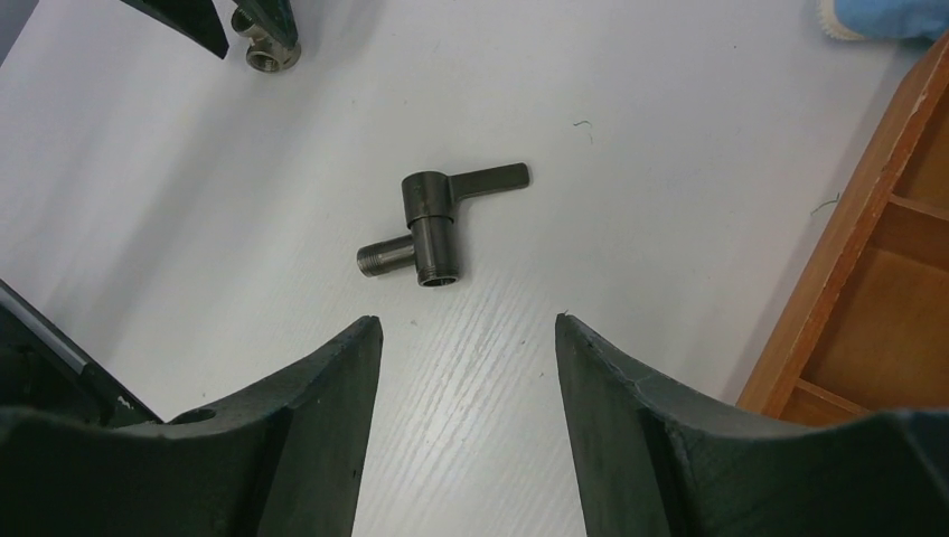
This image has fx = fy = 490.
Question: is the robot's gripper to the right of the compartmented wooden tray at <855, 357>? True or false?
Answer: false

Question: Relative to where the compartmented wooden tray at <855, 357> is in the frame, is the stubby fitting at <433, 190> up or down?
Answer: up

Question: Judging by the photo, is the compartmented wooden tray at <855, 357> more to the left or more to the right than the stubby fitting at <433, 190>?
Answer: right

